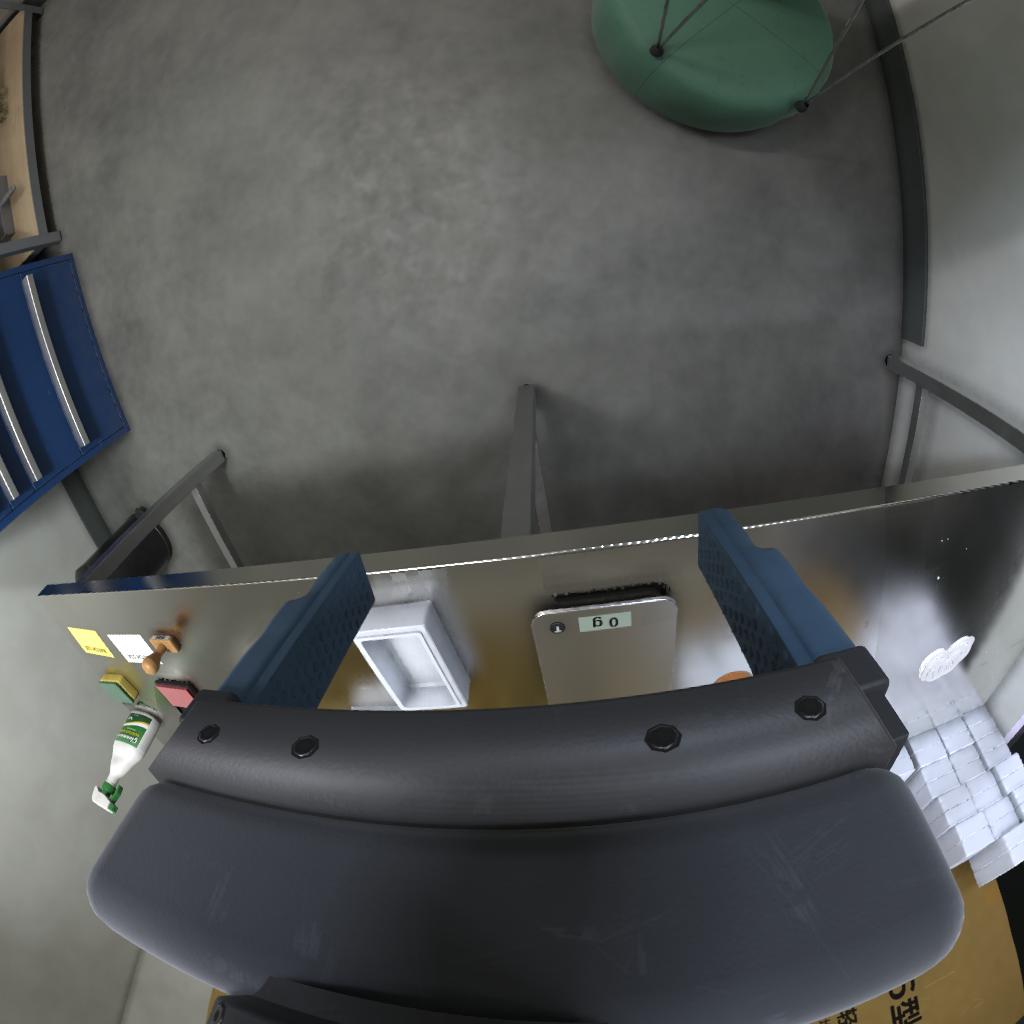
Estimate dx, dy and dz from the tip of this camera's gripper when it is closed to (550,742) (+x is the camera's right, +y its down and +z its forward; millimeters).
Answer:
(0, 14, -96)

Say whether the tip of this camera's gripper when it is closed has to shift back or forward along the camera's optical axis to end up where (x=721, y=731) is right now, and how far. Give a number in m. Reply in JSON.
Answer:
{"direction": "back", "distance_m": 0.100}

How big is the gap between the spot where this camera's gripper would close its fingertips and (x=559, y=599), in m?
0.393

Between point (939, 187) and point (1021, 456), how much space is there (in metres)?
0.681

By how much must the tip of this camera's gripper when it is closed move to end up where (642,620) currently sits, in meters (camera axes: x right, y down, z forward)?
(0.145, 0.109, 0.370)

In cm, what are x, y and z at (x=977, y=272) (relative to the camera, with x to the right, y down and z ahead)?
(108.3, -55.7, 61.8)

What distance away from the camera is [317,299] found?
1058 mm

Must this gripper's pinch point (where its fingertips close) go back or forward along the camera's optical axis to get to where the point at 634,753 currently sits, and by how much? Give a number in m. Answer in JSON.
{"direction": "back", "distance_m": 0.100}

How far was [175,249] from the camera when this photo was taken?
3.141 ft

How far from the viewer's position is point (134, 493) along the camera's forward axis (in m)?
1.408

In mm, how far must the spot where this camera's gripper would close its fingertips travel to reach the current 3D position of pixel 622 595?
401

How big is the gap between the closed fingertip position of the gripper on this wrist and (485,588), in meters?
0.385

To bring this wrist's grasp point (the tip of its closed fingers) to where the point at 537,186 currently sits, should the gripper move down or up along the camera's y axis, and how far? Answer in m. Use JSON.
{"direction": "up", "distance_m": 0.754}

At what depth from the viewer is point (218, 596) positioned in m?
0.570

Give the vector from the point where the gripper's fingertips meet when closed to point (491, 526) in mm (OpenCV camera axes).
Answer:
(-65, 27, 1252)

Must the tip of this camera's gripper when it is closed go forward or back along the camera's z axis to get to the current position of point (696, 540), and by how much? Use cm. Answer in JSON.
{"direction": "forward", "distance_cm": 32.9}

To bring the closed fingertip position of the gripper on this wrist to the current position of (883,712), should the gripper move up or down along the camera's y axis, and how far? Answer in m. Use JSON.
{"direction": "down", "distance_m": 0.018}

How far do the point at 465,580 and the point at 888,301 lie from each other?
1355 mm

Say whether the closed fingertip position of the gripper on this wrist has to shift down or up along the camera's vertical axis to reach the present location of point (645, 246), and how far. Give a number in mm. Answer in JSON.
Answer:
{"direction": "up", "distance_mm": 636}

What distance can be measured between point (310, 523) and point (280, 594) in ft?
3.102
